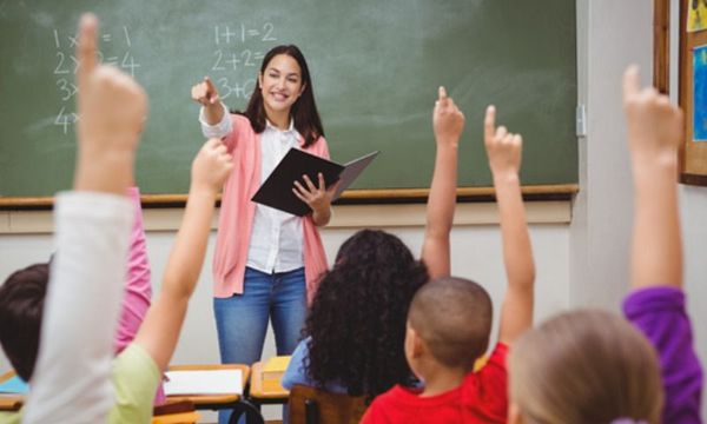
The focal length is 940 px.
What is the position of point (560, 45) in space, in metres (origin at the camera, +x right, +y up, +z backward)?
(0.85, 0.69, -3.89)

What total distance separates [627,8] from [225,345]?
6.57 ft

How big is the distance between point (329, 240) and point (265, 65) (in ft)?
3.13

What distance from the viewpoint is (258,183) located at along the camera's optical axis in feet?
10.7

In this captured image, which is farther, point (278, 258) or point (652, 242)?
point (278, 258)

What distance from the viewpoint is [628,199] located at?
12.3 feet

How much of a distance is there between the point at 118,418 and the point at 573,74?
2860mm

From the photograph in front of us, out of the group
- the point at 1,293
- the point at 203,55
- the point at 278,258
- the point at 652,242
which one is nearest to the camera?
the point at 652,242

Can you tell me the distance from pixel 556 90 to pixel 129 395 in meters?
2.83

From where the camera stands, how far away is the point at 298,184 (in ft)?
9.84

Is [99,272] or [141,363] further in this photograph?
[141,363]

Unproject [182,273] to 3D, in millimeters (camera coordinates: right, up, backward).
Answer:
(-250, -90, -1379)

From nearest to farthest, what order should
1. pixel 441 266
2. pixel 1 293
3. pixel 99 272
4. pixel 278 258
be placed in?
pixel 99 272 < pixel 1 293 < pixel 441 266 < pixel 278 258

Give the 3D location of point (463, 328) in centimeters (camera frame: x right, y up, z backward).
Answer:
(19, -20, -162)

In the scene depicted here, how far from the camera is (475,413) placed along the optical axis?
1546 mm

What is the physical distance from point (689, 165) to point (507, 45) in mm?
1097

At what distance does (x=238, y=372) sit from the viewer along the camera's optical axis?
2625mm

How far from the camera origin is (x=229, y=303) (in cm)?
319

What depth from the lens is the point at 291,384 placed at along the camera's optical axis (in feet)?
7.16

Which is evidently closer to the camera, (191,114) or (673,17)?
(673,17)

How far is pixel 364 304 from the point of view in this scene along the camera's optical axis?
2.03 meters

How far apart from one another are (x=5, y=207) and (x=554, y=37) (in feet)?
7.84

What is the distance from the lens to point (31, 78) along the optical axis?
3.93 metres
